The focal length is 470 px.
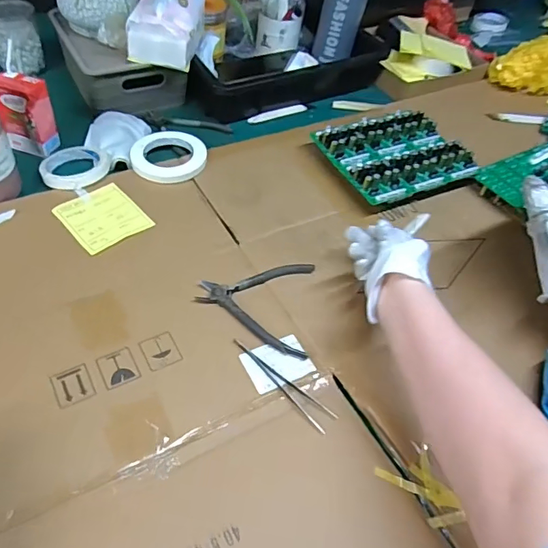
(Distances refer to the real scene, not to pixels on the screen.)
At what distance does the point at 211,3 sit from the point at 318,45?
0.712 ft

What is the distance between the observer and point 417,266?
48.1cm

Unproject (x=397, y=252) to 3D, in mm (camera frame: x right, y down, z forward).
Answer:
(126, -22, 492)

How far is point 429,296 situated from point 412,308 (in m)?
0.019

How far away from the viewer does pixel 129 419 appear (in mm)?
442

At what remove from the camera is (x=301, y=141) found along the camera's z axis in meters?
0.763

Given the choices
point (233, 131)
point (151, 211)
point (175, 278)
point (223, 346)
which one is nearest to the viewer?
point (223, 346)

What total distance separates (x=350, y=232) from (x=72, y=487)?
409 millimetres

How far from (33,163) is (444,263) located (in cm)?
59.3

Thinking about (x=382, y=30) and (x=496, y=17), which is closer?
(x=382, y=30)

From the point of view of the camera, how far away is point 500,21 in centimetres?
119.9

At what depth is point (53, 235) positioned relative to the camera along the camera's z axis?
0.579 m

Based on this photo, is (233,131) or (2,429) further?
(233,131)

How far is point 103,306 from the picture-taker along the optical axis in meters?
0.528

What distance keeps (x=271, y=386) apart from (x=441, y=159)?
44.9 cm

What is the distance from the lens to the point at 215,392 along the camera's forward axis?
18.67 inches

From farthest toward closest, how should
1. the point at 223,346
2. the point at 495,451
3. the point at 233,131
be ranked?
the point at 233,131
the point at 223,346
the point at 495,451

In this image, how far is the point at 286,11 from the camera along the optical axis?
2.940 feet

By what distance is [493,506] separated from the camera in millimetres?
325

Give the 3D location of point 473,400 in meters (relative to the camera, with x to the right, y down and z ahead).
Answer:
(0.151, 0.097, 0.366)

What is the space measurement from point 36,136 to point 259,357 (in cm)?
47.6

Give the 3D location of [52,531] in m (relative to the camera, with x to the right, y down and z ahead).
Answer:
(-0.184, 0.214, 0.372)

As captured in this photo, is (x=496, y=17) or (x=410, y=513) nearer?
(x=410, y=513)
